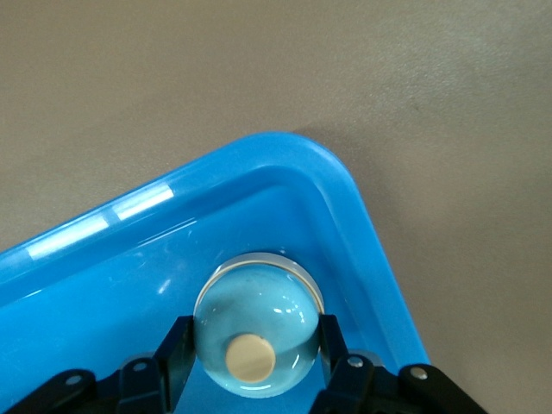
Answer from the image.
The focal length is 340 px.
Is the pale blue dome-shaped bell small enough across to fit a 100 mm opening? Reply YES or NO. YES
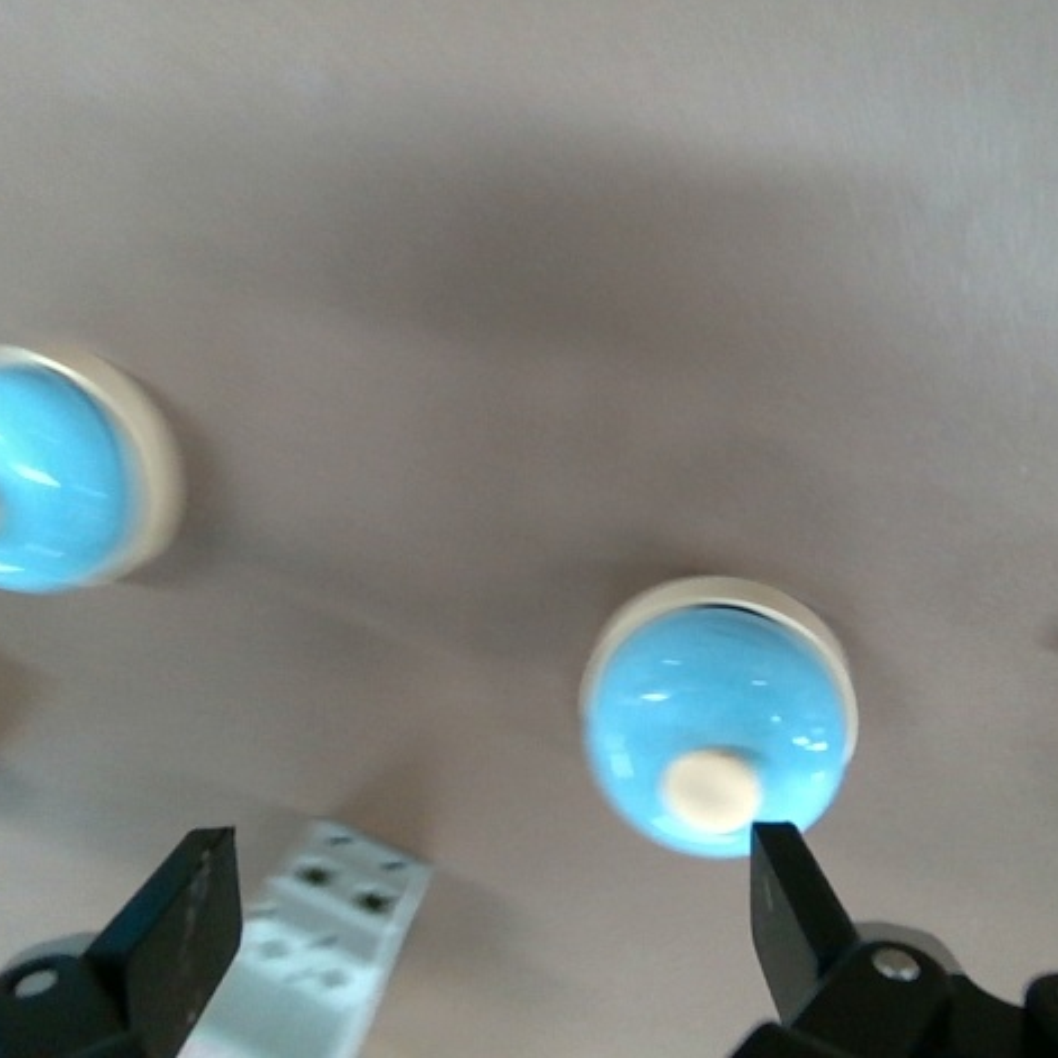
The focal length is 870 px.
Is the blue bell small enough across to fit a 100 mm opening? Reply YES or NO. YES
